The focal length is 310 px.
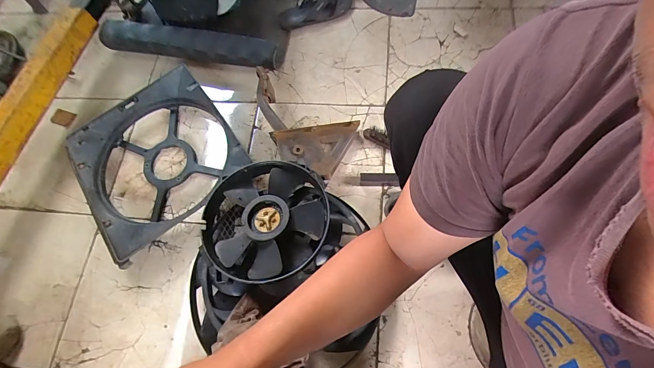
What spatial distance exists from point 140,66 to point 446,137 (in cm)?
111.9

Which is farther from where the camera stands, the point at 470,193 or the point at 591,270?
the point at 470,193

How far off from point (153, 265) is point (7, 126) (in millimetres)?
512

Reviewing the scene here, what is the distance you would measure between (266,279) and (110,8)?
3.825 ft

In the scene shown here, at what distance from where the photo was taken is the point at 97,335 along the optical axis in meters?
0.773

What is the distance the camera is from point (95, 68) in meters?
1.074

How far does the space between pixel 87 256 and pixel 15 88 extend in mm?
494

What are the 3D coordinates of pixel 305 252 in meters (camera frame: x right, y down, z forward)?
(-0.050, 0.162, 0.746)

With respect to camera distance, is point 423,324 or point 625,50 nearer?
point 625,50

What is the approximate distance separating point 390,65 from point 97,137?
87.6 cm

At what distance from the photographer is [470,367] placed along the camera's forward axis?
2.250 feet

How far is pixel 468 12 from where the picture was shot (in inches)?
34.63

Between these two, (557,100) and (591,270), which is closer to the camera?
(591,270)

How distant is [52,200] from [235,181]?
570 millimetres

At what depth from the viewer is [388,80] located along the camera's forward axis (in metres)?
0.914

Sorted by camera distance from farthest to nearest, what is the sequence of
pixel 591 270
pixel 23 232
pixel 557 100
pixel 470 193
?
1. pixel 23 232
2. pixel 470 193
3. pixel 557 100
4. pixel 591 270

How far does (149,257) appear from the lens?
0.836 m

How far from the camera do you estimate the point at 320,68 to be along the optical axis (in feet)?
3.221

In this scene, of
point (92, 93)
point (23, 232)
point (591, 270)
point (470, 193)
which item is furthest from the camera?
point (92, 93)

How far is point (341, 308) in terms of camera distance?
1.237ft

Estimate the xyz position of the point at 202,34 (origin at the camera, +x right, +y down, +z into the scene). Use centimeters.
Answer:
(-37.2, -44.9, 93.8)

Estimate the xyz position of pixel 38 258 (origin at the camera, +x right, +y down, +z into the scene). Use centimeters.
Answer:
(-77.6, 20.1, 84.2)

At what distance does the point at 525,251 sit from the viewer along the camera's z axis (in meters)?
0.269
